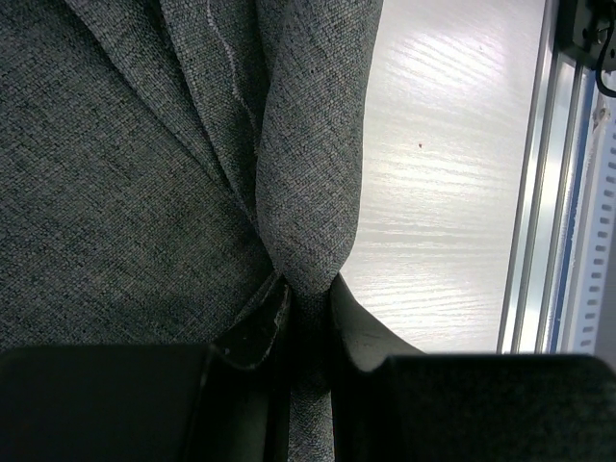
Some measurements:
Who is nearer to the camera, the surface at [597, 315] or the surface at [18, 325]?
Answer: surface at [18, 325]
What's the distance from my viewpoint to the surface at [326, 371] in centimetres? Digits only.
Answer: 12.7
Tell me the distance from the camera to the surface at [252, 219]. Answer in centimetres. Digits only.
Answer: 13.4
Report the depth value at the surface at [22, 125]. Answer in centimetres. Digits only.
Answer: 10.3
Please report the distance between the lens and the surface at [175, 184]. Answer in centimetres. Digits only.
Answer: 12.4
